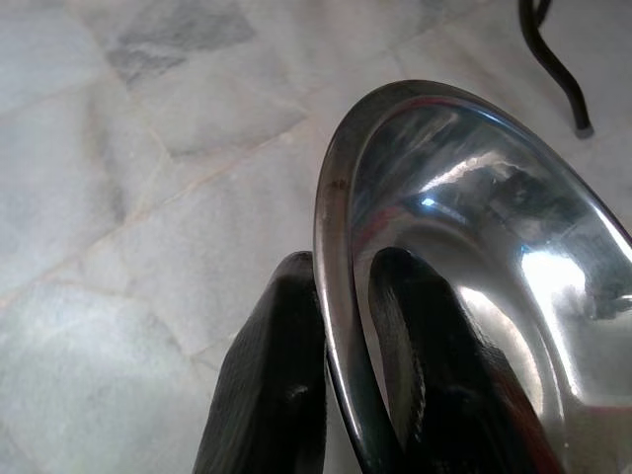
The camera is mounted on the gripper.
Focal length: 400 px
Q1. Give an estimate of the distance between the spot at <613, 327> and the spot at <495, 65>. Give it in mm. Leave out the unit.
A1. 802

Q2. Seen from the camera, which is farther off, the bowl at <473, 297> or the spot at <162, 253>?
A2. spot at <162, 253>

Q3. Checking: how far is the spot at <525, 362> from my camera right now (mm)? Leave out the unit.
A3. 168

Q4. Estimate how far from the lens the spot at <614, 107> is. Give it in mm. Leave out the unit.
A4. 820

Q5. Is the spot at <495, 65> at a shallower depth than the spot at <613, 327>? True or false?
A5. false

